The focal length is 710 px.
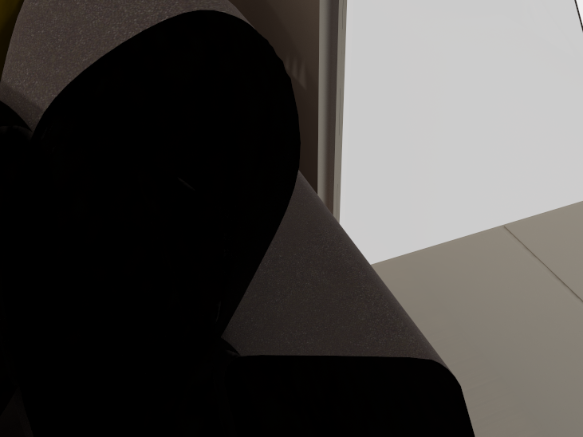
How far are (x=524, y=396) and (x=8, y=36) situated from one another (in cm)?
137

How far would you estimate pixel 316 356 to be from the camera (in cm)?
143

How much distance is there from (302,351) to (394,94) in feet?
2.11

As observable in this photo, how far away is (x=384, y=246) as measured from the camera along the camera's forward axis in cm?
157

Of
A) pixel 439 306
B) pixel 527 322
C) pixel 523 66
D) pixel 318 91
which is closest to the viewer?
pixel 523 66

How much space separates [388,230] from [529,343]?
471 millimetres

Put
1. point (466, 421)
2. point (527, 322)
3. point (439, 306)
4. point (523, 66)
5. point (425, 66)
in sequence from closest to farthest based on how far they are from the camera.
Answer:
point (466, 421)
point (523, 66)
point (527, 322)
point (425, 66)
point (439, 306)

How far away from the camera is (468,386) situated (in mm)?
1357

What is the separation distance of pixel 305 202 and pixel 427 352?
343 millimetres

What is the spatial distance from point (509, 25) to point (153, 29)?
2.00 ft

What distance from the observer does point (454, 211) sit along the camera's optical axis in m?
1.24

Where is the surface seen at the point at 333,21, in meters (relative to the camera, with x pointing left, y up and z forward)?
(-0.09, 0.42, 1.50)

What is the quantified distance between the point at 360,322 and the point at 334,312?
1.4 inches

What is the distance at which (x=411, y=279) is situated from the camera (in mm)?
1479

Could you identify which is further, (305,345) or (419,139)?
(419,139)

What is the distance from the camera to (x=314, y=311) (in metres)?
0.93

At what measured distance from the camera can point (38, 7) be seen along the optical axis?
1002 millimetres

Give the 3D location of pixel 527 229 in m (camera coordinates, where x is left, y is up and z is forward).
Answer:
(-0.36, -0.02, 1.05)

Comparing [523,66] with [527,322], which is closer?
[523,66]

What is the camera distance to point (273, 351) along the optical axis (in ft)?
2.88

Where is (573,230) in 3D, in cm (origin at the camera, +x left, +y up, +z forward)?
(-39, -2, 96)

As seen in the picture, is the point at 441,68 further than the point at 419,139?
No

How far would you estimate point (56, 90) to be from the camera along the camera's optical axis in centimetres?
88
